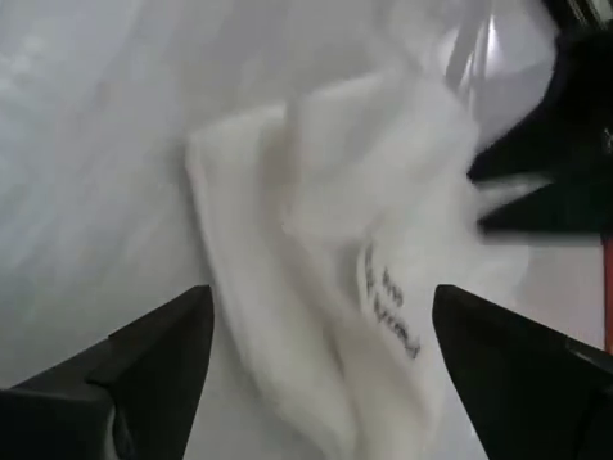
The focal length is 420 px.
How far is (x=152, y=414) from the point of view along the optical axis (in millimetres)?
69

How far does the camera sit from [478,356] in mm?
87

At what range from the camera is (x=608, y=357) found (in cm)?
6.9

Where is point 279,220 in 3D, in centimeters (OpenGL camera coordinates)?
(-1.1, 0.4, -16.1)

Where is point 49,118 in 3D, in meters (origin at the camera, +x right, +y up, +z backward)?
(-0.077, 0.033, -0.121)

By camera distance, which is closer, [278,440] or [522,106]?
[278,440]

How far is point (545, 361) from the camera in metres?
0.07

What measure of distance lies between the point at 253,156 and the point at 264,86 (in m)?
0.04

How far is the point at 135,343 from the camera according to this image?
0.07 meters

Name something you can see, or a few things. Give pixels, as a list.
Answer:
- printed label (387,307)

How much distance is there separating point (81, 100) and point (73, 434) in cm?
11.2

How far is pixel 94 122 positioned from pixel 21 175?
0.03 m

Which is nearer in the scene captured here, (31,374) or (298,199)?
(31,374)

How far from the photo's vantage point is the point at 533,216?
0.20m

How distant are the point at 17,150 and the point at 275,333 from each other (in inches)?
4.00

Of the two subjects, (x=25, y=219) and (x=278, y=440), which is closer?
(x=25, y=219)

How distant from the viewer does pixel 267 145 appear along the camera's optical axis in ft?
0.54

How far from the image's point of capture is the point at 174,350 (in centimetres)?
7.7
